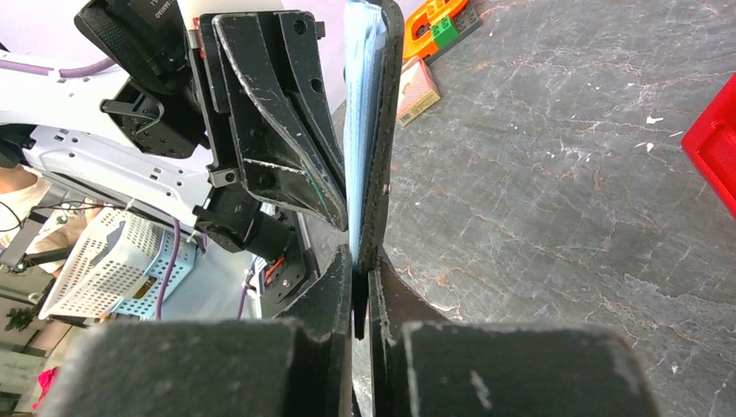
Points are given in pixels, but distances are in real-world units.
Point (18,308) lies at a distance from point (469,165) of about 568.5 cm.
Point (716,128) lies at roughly 21.4 cm from the camera.
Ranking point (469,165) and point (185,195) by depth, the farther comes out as point (185,195).
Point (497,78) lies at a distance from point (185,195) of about 41.1 cm.
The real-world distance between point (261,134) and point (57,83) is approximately 24.6 cm.
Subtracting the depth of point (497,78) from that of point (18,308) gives 377.7 cm.
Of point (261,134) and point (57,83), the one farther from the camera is point (57,83).
